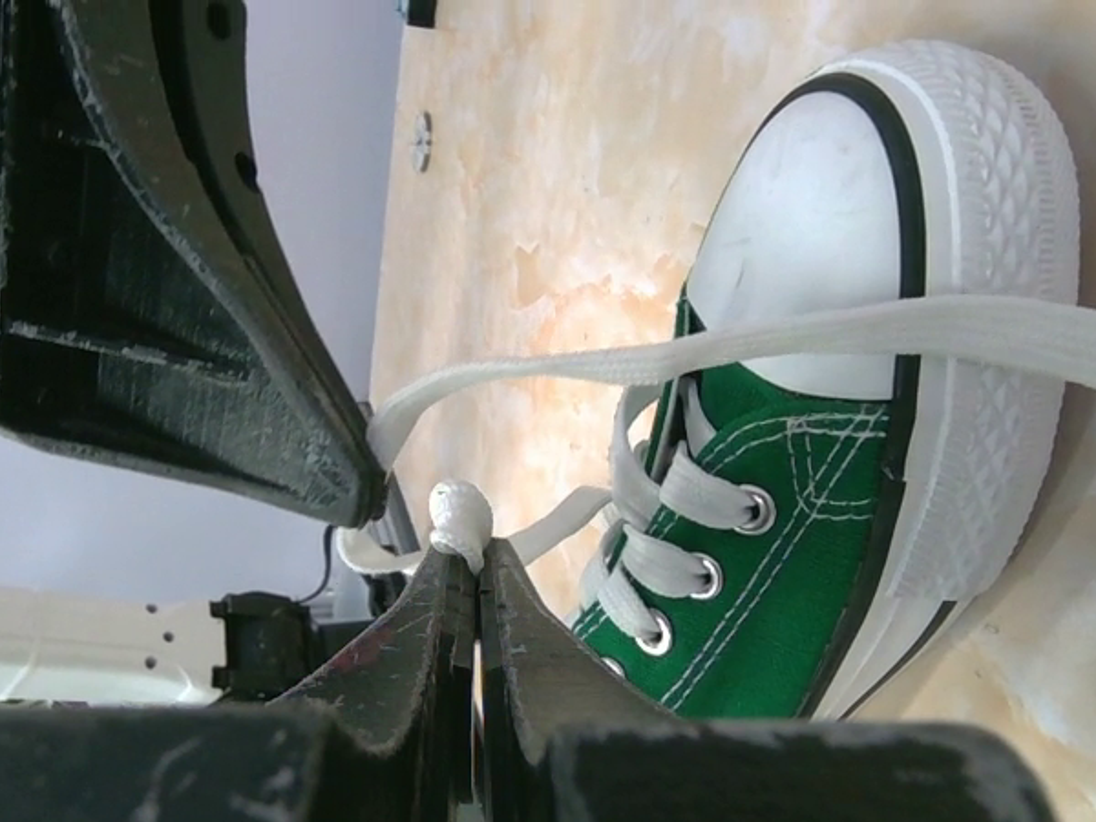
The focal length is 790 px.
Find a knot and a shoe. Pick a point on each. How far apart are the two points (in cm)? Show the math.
Knot: pixel (461, 510), depth ≈ 13.7 cm
Shoe: pixel (822, 494), depth ≈ 13.9 cm
Difference in the image plane ≈ 6.4 cm
Depth difference = 13.9 - 13.7 = 0.2 cm
Total distance = √(difference in the image plane² + depth difference²) = √(6.4² + 0.2²) = 6.4 cm
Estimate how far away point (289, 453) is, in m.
0.16
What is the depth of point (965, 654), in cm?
15.7
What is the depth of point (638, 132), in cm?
27.2
